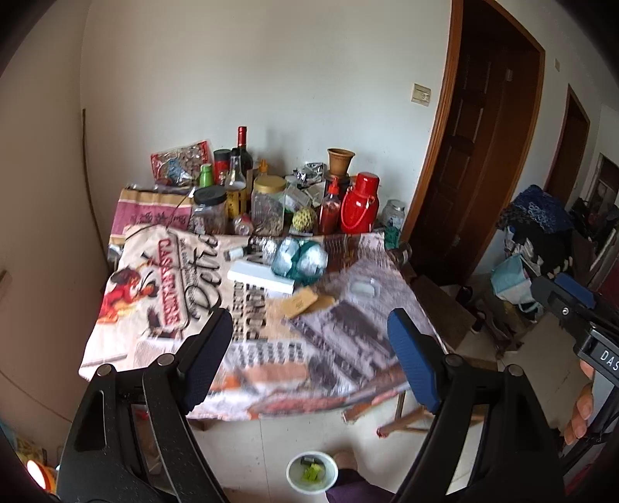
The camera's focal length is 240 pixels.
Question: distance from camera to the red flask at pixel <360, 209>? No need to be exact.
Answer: Around 65 centimeters.

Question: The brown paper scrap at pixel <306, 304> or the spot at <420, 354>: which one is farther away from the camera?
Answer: The brown paper scrap at pixel <306, 304>.

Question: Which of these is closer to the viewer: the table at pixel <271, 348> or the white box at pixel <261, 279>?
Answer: The table.

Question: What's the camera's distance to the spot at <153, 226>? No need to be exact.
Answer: Around 52 centimeters.

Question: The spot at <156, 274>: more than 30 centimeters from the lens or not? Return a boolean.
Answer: True

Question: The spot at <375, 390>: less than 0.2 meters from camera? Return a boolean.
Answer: False

